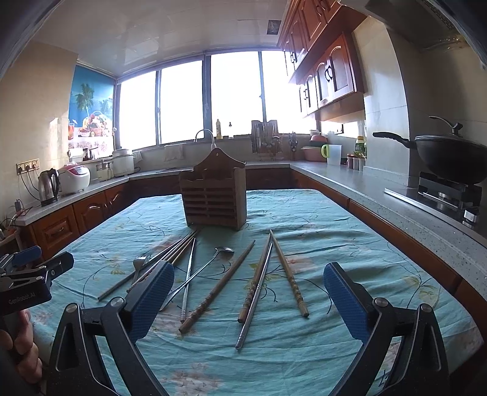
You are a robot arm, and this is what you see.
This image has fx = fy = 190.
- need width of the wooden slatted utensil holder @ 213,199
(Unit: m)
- 0.156 metres.
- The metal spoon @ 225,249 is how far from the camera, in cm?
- 32.2 centimetres.
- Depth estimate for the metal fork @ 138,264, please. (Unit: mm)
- 268 millimetres.
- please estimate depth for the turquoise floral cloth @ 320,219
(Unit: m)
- 0.433 metres.
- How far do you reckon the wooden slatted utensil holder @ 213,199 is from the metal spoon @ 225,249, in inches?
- 5.1 inches.
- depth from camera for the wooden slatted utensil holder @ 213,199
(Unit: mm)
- 406 millimetres.
